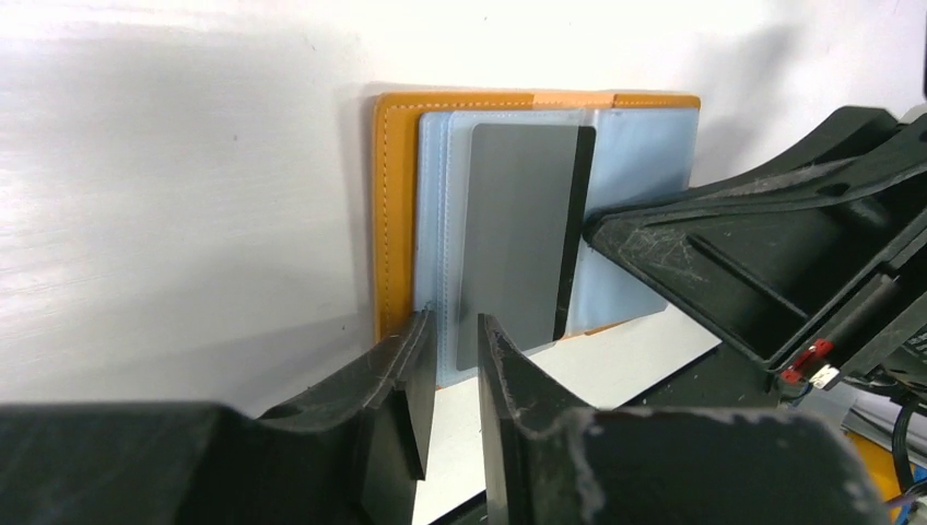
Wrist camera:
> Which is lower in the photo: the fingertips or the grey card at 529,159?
the fingertips
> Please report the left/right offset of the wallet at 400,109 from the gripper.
left 0.6 inches
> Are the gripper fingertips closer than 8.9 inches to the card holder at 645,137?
yes
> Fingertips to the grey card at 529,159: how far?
2.3 inches
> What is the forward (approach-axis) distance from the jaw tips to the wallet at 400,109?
1.3 inches
